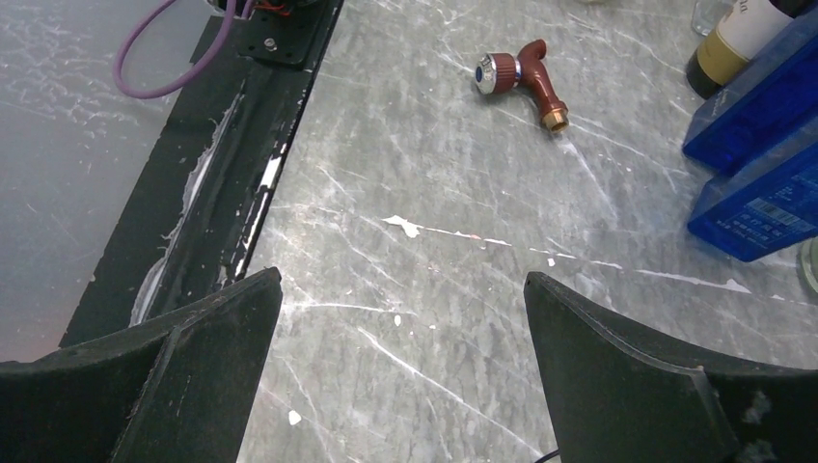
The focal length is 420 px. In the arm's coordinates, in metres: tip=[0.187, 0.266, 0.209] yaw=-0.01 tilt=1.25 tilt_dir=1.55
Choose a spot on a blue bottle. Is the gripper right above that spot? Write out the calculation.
Blue bottle: at (753, 216)
Where the gripper would land: (399, 345)
Offset right in the picture ≈ 0.263 m
Offset up in the picture ≈ 0.088 m
Picture right, in the arm's axes = (cos(yaw), sin(yaw)) = (cos(-0.01), sin(-0.01)) = (1.000, -0.010)
Picture up, in the arm's axes = (-sin(yaw), cos(yaw)) = (0.010, 1.000)
Move = offset right · picture right + offset up · picture up = 0.263 · (1.000, -0.010) + 0.088 · (0.010, 1.000) = (0.264, 0.085) m
New position = tip + move = (0.187, 0.266) + (0.264, 0.085) = (0.451, 0.351) m
Distance to move = √(0.264² + 0.085²) = 0.277 m
Lined up (within 0.02 m)? 0.277 ≥ 0.02, so no
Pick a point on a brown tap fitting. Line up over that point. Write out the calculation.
Brown tap fitting: at (504, 69)
Where the gripper would land: (399, 345)
Offset right in the picture ≈ 0.094 m
Offset up in the picture ≈ 0.251 m
Picture right, in the arm's axes = (cos(yaw), sin(yaw)) = (cos(-0.01), sin(-0.01)) = (1.000, -0.010)
Picture up, in the arm's axes = (-sin(yaw), cos(yaw)) = (0.010, 1.000)
Move = offset right · picture right + offset up · picture up = 0.094 · (1.000, -0.010) + 0.251 · (0.010, 1.000) = (0.097, 0.250) m
New position = tip + move = (0.187, 0.266) + (0.097, 0.250) = (0.284, 0.516) m
Distance to move = √(0.097² + 0.250²) = 0.268 m
Lined up before the move (within 0.02 m)? 0.268 ≥ 0.02, so no
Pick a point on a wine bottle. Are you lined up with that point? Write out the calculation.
Wine bottle: at (753, 21)
Where the gripper would land: (399, 345)
Offset right in the picture ≈ 0.302 m
Offset up in the picture ≈ 0.266 m
Picture right, in the arm's axes = (cos(yaw), sin(yaw)) = (cos(-0.01), sin(-0.01)) = (1.000, -0.010)
Picture up, in the arm's axes = (-sin(yaw), cos(yaw)) = (0.010, 1.000)
Move = offset right · picture right + offset up · picture up = 0.302 · (1.000, -0.010) + 0.266 · (0.010, 1.000) = (0.305, 0.263) m
New position = tip + move = (0.187, 0.266) + (0.305, 0.263) = (0.492, 0.529) m
Distance to move = √(0.305² + 0.263²) = 0.403 m
Lined up (within 0.02 m)? 0.403 ≥ 0.02, so no
